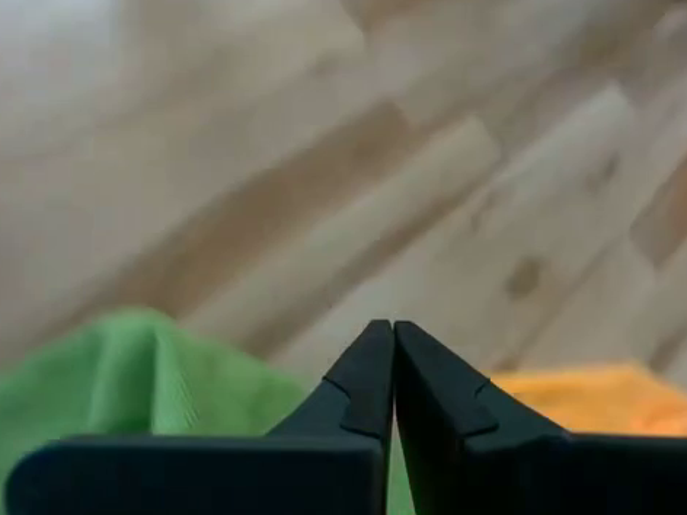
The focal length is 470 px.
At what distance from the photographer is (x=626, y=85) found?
1.283 ft

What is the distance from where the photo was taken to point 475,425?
6.0 centimetres

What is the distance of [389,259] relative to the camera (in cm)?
28.4

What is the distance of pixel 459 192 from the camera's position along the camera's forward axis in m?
0.311

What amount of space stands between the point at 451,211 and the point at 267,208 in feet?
0.391

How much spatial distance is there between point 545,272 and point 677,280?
120 mm

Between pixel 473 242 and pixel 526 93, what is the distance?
0.136 metres

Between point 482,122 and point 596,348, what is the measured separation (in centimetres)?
17.3

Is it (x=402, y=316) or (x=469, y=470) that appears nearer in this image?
(x=469, y=470)

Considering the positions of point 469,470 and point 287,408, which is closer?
point 469,470

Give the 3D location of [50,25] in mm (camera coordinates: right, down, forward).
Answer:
(-163, -129, 265)

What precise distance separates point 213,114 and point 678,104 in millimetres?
395

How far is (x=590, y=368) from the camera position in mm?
302

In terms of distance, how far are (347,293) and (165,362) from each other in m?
0.113

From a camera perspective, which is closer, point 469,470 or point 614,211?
point 469,470

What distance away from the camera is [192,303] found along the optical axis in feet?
0.805

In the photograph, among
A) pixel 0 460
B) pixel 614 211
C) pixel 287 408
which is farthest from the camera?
pixel 614 211

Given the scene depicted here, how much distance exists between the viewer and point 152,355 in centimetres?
19.3

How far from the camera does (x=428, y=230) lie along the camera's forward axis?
29.7 centimetres

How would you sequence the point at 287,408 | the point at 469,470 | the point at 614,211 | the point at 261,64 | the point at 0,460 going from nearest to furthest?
the point at 469,470 < the point at 0,460 < the point at 287,408 < the point at 261,64 < the point at 614,211

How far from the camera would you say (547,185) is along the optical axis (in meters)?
0.335

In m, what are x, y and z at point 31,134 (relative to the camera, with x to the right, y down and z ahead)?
(-0.161, -0.063, 0.246)

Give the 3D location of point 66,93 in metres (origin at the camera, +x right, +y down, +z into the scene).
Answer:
(-0.149, -0.088, 0.257)
